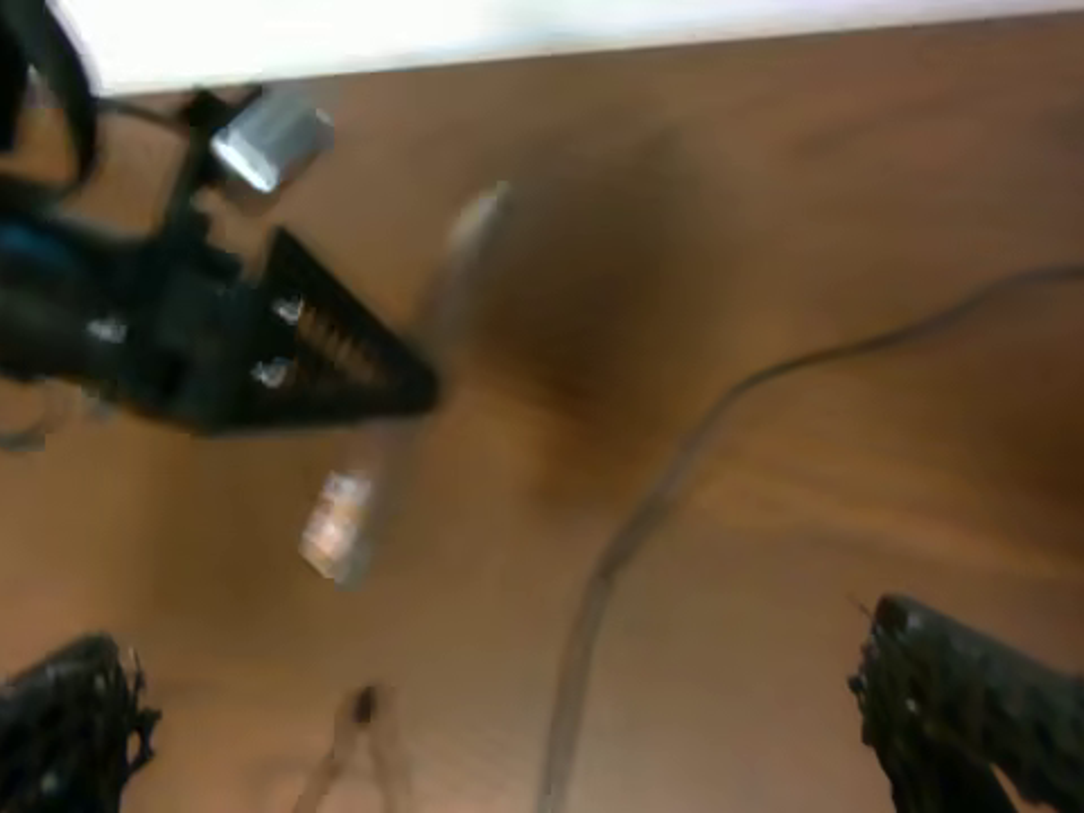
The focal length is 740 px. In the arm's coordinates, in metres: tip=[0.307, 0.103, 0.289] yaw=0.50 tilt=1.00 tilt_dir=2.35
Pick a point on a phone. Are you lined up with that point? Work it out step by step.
Phone: pixel (348, 520)
Where the gripper would land if it went straight down: (732, 775)
Gap right in the image ≈ -0.104 m
Gap up in the image ≈ 0.079 m
Image right, in the arm's axes = (cos(yaw), sin(yaw)) = (cos(0.50), sin(0.50)) = (0.878, 0.479)
Image up, in the arm's axes = (-sin(yaw), cos(yaw)) = (-0.479, 0.878)
Move = gap right * image right + gap up * image up = -0.104 * (0.878, 0.479) + 0.079 * (-0.479, 0.878) = (-0.129, 0.020) m
New position = tip + move = (0.307, 0.103) + (-0.129, 0.020) = (0.178, 0.123) m
Length of the move = sqrt((-0.129)^2 + 0.020^2) = 0.131 m
Lined up (within 0.02 m)? 0.131 >= 0.02, so no
